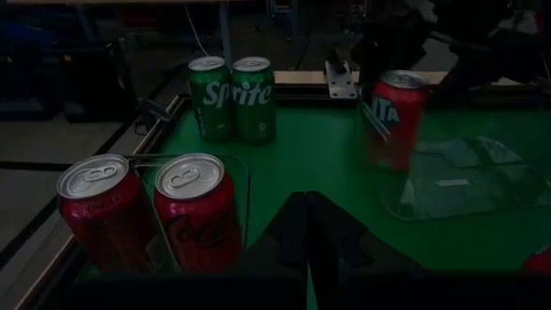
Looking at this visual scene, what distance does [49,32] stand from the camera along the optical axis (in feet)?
7.590

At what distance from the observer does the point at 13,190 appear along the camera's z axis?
5.497ft

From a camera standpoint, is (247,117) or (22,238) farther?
(22,238)

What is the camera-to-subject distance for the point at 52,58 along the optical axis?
6.597 ft

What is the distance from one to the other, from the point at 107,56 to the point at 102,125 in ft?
1.626

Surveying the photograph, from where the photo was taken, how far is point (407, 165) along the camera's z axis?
417 millimetres

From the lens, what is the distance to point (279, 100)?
597mm

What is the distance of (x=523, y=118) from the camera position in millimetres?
529

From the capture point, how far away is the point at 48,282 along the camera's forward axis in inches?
11.63

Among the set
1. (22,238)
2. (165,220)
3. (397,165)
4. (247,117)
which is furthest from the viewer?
(22,238)

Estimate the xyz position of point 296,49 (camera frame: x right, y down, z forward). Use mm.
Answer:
(205, -1043, 3034)

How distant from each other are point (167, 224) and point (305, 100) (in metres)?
0.414

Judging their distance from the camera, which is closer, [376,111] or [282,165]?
[376,111]

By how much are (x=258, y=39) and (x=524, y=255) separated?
132.81 inches

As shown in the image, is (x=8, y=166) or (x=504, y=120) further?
(x=8, y=166)

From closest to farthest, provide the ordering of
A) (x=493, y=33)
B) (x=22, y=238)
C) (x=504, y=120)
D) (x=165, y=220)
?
(x=165, y=220), (x=493, y=33), (x=504, y=120), (x=22, y=238)

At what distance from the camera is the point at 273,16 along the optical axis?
11.945ft

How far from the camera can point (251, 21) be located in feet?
12.827

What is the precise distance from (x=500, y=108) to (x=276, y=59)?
2.452 m

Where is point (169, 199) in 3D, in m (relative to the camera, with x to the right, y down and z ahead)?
(-0.079, 0.033, 0.227)

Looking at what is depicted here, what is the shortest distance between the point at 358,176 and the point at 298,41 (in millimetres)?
3084

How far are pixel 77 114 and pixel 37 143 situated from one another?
323 millimetres

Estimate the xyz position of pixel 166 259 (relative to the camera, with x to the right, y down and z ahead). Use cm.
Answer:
(-10.8, 10.3, 30.2)
